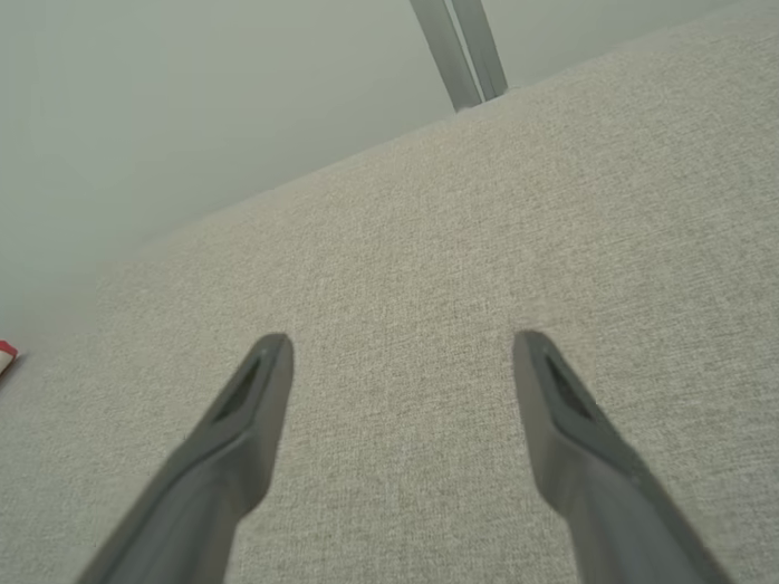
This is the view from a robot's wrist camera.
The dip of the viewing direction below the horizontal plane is 39 degrees.
